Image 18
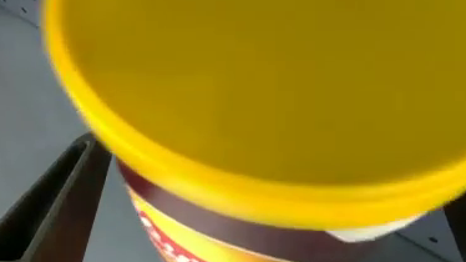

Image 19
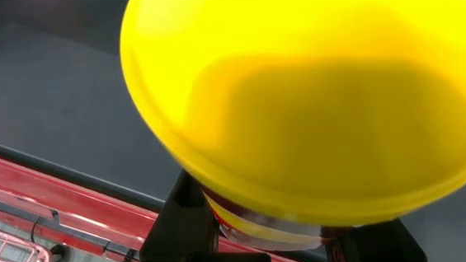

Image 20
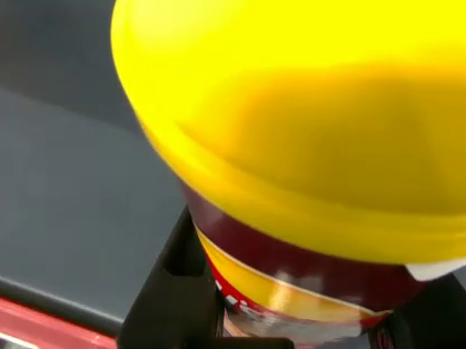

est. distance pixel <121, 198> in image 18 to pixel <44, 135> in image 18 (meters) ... 0.076
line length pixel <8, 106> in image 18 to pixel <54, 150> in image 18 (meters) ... 0.054
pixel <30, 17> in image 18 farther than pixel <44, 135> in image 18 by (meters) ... 0.050
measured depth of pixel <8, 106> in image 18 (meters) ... 0.295
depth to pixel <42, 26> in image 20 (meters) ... 0.351
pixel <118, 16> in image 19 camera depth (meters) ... 0.337
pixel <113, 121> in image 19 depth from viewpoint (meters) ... 0.255
